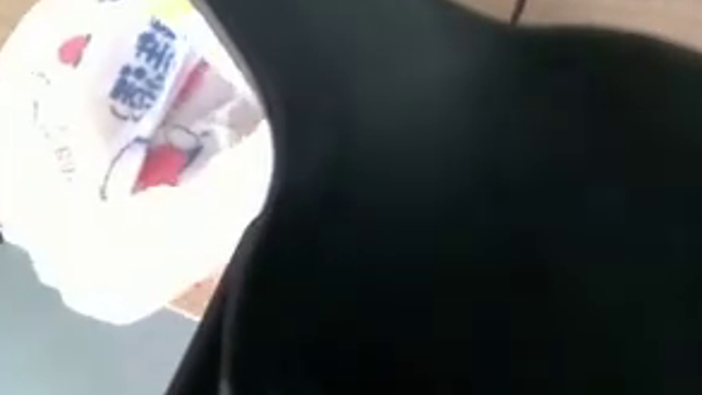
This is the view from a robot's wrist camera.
Operator: What's the camera's distance to the surface at (77, 53)?
Robot: around 591 millimetres
Operator: Which one is deeper in the image, the surface at (70, 338) or the surface at (149, 211)?
Robot: the surface at (70, 338)
Operator: 900 millimetres: is the surface at (94, 73) farther than that from the camera? Yes or no?
Robot: no
Operator: So how far away from us is the surface at (144, 211) in this picture?
Robot: around 438 millimetres
Operator: Under 650 millimetres from the camera, the surface at (46, 329)? Yes or no?
Robot: no
Operator: How far away does the surface at (56, 70) sit from the point where this was shot?
Robot: around 586 millimetres
